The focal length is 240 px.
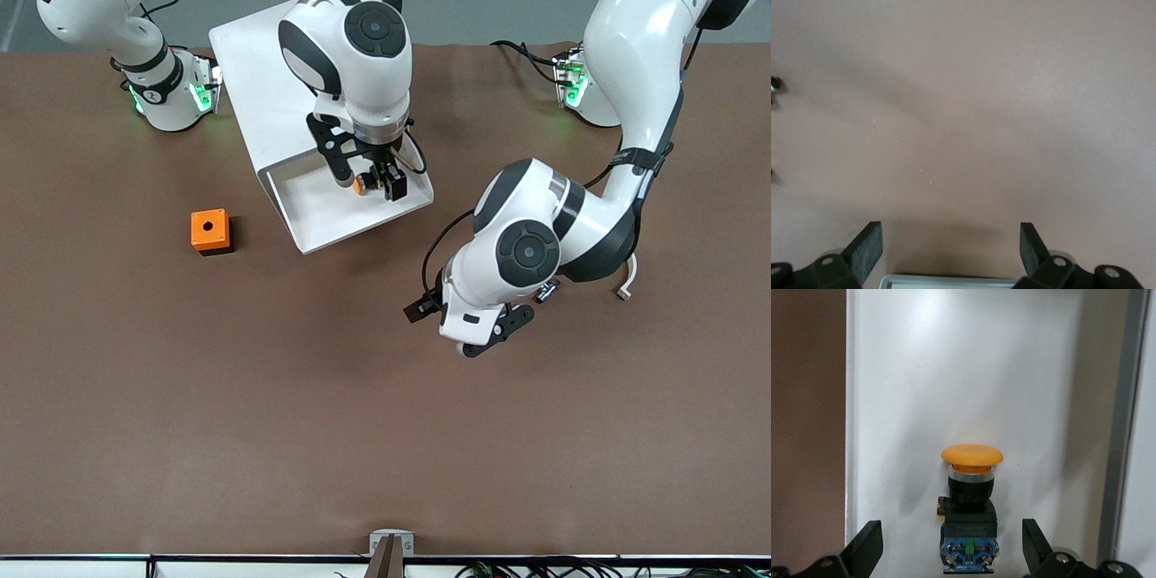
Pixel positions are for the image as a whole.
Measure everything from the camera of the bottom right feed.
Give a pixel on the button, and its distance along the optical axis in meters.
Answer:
(969, 504), 0.148 meters

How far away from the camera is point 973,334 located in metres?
0.166

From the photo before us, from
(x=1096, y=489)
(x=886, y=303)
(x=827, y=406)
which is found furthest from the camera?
(x=827, y=406)

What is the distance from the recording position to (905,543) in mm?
181

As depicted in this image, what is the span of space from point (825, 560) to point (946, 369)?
12.7 cm

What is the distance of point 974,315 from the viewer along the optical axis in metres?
0.165

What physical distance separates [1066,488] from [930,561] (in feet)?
0.385

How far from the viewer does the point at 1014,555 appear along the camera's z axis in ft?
0.620

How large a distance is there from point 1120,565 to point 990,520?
0.071 meters

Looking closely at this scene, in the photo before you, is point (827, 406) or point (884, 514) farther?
point (827, 406)

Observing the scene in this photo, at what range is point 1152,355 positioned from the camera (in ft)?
0.332

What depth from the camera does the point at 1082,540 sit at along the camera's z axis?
0.190 m

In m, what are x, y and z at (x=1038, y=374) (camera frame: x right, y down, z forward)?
(0.053, -0.042, 0.172)

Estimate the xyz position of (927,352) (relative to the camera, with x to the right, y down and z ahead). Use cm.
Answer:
(-2.4, -5.5, 16.5)

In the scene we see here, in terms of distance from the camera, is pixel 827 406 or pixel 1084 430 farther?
pixel 827 406

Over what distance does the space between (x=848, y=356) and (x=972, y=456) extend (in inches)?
3.97

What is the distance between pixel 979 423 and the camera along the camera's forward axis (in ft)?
0.569

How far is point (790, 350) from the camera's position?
1.179 ft
